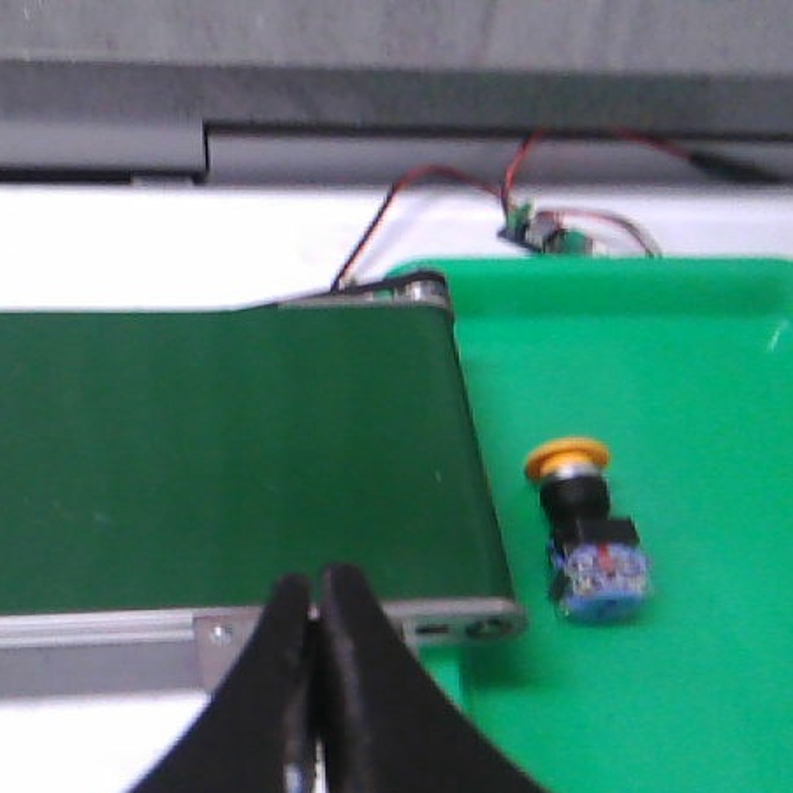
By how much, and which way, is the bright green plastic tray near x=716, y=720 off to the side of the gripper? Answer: Right: 15 cm
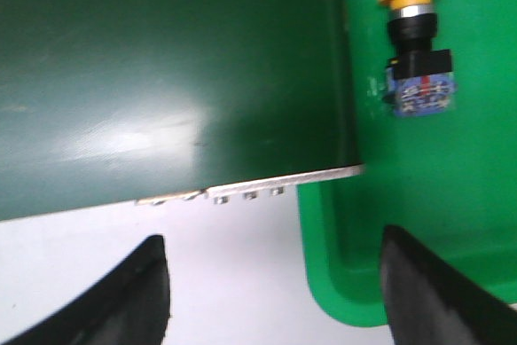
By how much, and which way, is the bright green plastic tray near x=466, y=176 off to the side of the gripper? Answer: Right: 12 cm
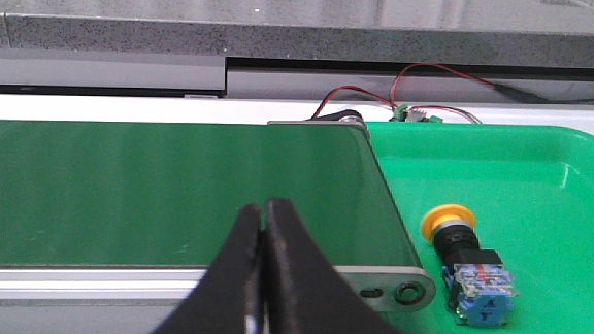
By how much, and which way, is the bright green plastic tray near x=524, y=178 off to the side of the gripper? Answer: Right: 22 cm
